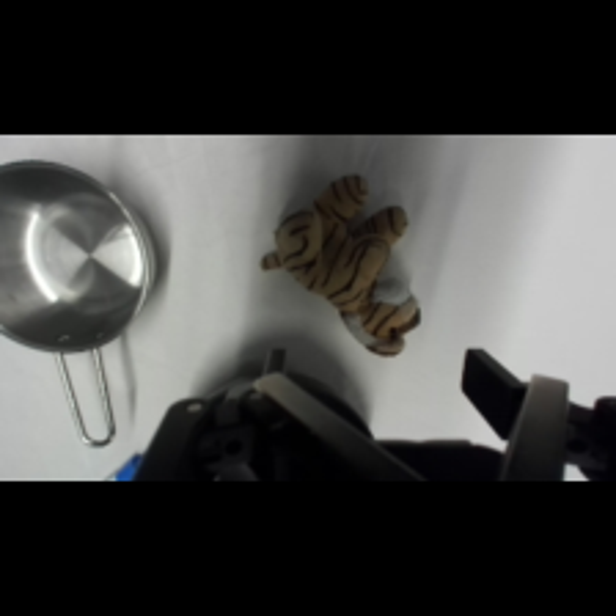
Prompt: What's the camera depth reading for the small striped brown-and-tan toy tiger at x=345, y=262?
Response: Depth: 0.233 metres.

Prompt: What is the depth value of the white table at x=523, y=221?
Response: 0.295 metres.

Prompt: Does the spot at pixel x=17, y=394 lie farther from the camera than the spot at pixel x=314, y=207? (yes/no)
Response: Yes.

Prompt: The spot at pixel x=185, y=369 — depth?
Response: Roughly 0.308 metres.

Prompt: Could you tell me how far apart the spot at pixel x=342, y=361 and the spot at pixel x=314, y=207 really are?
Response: Estimated: 0.143 metres.

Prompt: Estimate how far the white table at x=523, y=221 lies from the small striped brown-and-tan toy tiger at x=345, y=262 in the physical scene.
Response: 0.182 metres or so.

